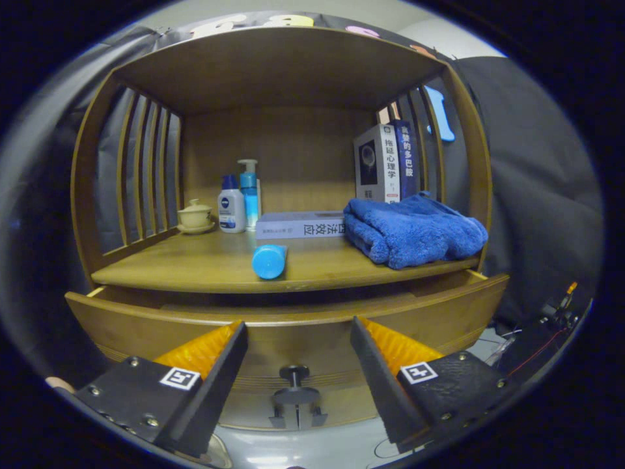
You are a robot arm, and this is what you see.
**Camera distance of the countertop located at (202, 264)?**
24.3 cm

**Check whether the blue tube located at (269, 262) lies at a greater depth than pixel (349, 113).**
no

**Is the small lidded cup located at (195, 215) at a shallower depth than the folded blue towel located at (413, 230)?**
no

